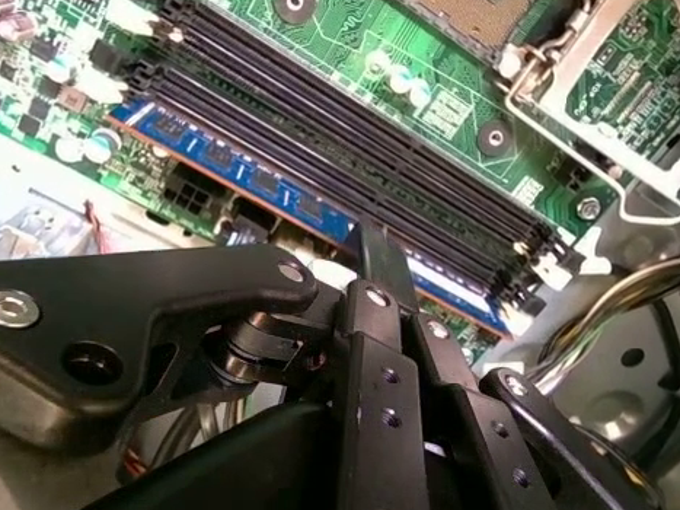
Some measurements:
Tell me the distance from the viewpoint to the point at (562, 229).

20.3 cm

Where along the depth axis is the ram @ (262, 184), counting from the camera?

16.8 cm

Please tell me the depth of the open processor socket @ (639, 45) as seen from the camera.

17.7 cm

Estimate the distance from the camera to the point at (520, 162).

19.2 cm

Say the depth of the point at (430, 5).

16.9 cm

